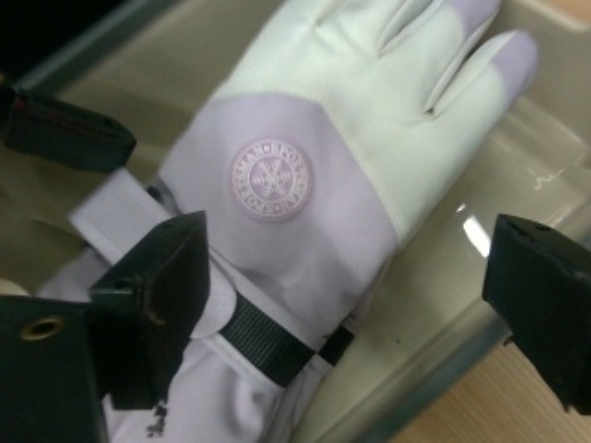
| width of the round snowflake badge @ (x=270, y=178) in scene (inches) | 1.1 |
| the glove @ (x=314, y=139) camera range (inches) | 5.7 |
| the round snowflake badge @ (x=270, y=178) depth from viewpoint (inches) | 5.6 |
